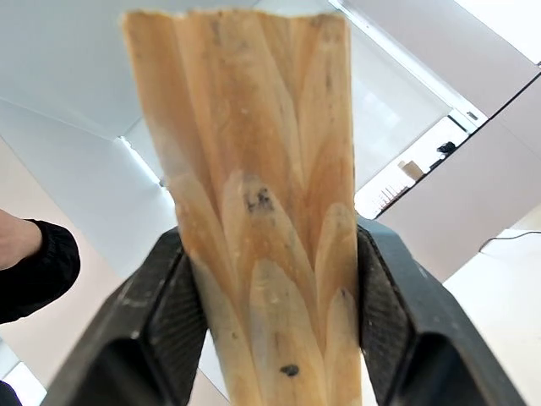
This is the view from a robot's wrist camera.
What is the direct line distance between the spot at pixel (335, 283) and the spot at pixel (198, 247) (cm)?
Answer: Around 3.6 cm.
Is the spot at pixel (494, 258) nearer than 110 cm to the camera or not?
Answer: Yes.
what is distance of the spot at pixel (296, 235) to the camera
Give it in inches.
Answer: Around 2.4 in.
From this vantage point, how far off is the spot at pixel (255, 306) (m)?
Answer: Around 0.065 m.
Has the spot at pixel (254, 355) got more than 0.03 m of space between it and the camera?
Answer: Yes.
